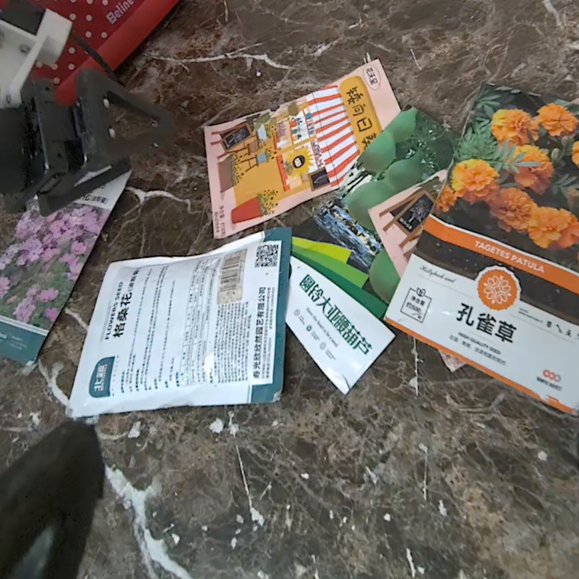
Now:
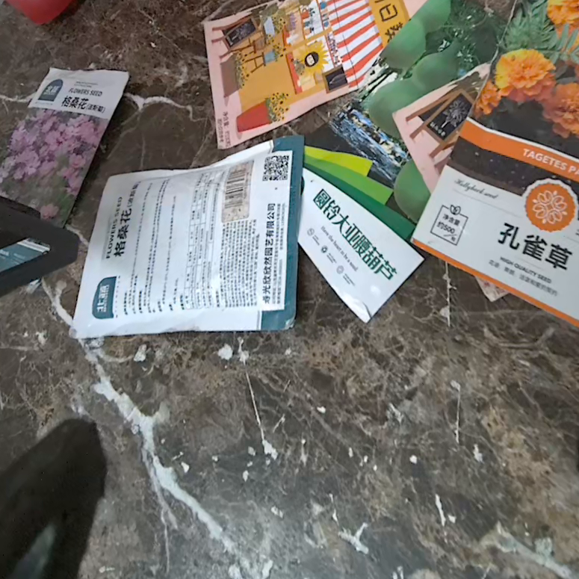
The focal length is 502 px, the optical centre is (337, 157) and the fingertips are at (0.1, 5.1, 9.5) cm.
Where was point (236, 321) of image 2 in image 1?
[227, 395]
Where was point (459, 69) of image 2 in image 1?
[423, 173]
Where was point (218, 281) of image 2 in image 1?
[212, 358]
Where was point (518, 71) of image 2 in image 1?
[470, 177]
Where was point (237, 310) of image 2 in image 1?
[229, 385]
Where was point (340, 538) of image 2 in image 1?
out of view
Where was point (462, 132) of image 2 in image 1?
[426, 226]
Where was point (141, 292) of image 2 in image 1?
[138, 370]
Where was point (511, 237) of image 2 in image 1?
[467, 315]
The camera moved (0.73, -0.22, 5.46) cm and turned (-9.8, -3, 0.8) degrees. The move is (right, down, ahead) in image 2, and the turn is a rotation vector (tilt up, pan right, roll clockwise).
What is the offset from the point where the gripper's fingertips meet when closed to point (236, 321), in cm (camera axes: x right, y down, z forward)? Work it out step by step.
Same point in image 1: (227, 395)
Lens distortion: small
Corrected for the turn = (227, 395) rotated by (9.8, 3, -0.8) degrees = (263, 296)
Disparity in x = 263 - 236 = 27 px
Pixels from centre = 263 - 337 = -74 px
Depth = (focal length * move right - pixels from centre * move ahead) / disparity = (502 * 0.73 - (-74) * 5.46) / 27 = (366.46 - (-404.04)) / 27 = 770.5 / 27 = 28.5 cm
Right of the camera ≈ -5.8 cm
Down from the camera ≈ 8.7 cm
Offset = (right, down, depth) - fingertips = (-5.8, 8.7, 28.5) - (0.1, 5.1, 9.5) = (-5.9, 3.6, 19.0) cm
Is that point where the fingertips would close? no
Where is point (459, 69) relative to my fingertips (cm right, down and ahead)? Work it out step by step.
Same point in image 1: (423, 173)
Lens distortion: small, but non-square pixels can throw off triangulation
Depth ≈ 30.5 cm
Right of the camera ≈ 7.4 cm
Down from the camera ≈ -5.0 cm
Offset = (right, down, depth) - fingertips = (7.4, -5.0, 30.5) - (0.1, 5.1, 9.5) = (7.3, -10.1, 21.0) cm
Is that point where the fingertips would close? no
